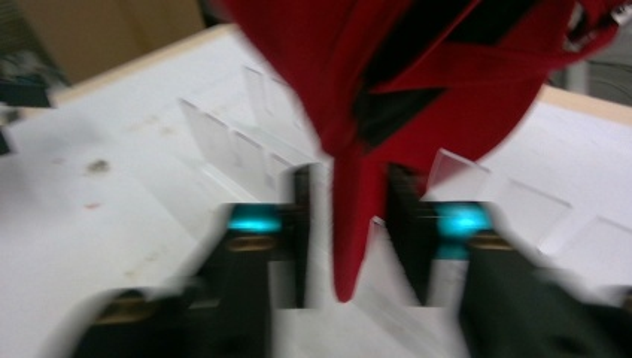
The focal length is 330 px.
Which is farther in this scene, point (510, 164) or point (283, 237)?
point (510, 164)

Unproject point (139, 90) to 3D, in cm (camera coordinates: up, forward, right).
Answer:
(11.6, 42.4, -23.2)

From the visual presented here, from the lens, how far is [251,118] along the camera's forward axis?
0.35 meters

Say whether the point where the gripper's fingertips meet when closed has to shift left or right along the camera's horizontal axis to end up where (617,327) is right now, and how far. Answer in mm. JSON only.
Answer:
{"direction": "right", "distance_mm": 38}

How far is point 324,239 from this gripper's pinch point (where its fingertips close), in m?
0.12

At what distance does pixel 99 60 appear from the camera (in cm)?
157.8

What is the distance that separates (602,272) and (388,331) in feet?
0.44

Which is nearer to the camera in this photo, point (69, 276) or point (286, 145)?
point (69, 276)

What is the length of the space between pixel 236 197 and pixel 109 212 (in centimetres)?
10.8

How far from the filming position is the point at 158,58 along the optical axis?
0.53 metres

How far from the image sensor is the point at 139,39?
1659mm

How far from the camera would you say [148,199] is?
0.28m

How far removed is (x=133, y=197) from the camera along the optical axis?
28.0 centimetres

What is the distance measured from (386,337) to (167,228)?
17.7cm

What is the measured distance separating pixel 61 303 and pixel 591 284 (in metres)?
0.33

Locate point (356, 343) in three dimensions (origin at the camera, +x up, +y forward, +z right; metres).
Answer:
(-0.092, 0.179, 0.023)

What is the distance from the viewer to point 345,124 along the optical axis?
0.295 ft

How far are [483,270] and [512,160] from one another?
0.25 meters

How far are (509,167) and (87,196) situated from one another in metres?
0.36

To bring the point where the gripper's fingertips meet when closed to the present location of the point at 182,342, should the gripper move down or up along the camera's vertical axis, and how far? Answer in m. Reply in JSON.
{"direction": "down", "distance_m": 0.020}

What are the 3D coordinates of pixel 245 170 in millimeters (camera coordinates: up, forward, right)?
(6, 246, -53)

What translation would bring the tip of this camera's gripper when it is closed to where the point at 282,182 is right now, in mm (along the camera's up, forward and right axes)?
(4, 96, -30)

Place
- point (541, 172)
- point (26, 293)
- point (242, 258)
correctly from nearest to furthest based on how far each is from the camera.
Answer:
point (242, 258) < point (26, 293) < point (541, 172)

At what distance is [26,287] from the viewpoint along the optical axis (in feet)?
0.74

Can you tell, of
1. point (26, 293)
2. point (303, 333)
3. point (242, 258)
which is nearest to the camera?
point (242, 258)

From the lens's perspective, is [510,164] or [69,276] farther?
[510,164]

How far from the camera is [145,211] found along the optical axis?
0.27 metres
